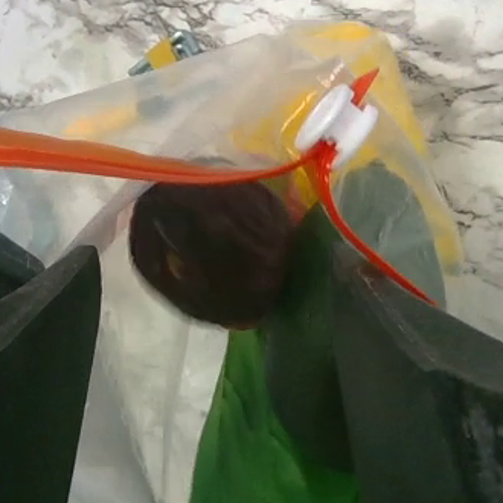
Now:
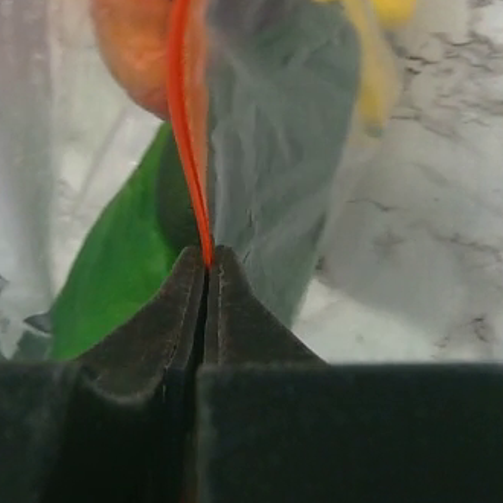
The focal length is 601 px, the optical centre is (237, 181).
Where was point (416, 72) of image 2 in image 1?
[468, 226]
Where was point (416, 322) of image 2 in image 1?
hidden
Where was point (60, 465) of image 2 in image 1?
on the gripper
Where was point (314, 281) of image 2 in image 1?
hidden
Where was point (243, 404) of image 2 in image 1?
on the gripper
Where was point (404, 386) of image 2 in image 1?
on the gripper
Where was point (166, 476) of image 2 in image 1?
on the gripper
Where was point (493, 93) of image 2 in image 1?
out of view
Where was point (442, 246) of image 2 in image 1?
out of view
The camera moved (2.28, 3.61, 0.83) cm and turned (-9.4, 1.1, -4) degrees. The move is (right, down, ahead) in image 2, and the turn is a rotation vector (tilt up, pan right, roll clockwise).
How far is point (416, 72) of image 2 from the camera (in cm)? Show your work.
Same point in image 1: (468, 226)
Lens distortion: small
Without the rotation = (468, 226) rotated by (9.4, -1.1, 4) degrees = (454, 143)
Shift in y = 143 - 72 = 71 px
Pixels from centre = 143 - 181 = -38 px
Depth = (focal length * move down - pixels from centre * move ahead) / shift = (601 * 3.61 - (-38) * 0.83) / 71 = (2169.61 - (-31.54)) / 71 = 2201.15 / 71 = 31.0 cm
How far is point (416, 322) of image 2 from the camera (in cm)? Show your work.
Same point in image 1: hidden, so can't triangulate
Depth ~ 30.3 cm
